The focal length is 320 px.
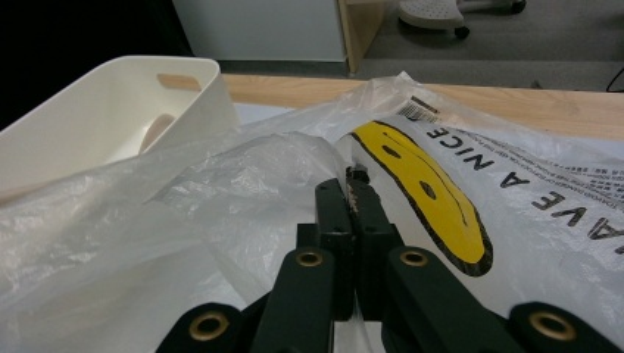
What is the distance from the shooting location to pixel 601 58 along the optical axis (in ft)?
4.115

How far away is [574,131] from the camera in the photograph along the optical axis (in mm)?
307

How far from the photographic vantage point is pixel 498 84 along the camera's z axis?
50.61 inches

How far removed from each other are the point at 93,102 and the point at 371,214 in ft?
1.387

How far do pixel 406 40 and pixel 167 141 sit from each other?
5.507ft

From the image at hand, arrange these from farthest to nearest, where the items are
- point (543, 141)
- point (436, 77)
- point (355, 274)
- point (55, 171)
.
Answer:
point (436, 77)
point (55, 171)
point (543, 141)
point (355, 274)

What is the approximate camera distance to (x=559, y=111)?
328 millimetres

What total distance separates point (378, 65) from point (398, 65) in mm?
93

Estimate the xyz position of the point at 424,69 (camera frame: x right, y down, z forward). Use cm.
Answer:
(51.8, -48.9, 146.2)

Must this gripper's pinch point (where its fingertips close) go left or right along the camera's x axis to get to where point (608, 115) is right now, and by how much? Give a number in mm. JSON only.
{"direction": "right", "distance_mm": 282}

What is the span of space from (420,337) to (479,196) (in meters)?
0.226

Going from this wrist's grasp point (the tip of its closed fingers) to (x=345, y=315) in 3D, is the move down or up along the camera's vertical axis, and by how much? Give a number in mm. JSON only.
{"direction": "down", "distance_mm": 27}

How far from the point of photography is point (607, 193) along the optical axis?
0.233 m

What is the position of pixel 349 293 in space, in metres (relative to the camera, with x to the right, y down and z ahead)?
(0.009, 0.028, 0.077)

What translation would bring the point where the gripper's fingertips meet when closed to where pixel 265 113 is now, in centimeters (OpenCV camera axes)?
(-6.7, -8.6, 29.4)

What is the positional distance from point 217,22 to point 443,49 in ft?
3.681

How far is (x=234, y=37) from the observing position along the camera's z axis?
1.627m

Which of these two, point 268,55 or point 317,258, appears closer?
point 317,258

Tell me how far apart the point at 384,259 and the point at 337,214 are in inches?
0.70

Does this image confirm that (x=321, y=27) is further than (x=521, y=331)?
Yes

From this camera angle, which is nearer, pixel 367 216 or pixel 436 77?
pixel 367 216

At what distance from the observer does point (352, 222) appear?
8.6 cm

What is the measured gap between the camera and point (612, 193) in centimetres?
23.3

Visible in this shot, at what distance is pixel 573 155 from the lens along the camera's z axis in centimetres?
26.6

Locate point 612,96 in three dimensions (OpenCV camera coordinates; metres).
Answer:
(0.310, -0.082, 0.327)

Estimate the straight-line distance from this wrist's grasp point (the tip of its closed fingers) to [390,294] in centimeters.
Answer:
4.8

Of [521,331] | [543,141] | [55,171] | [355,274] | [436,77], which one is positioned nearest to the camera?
[521,331]
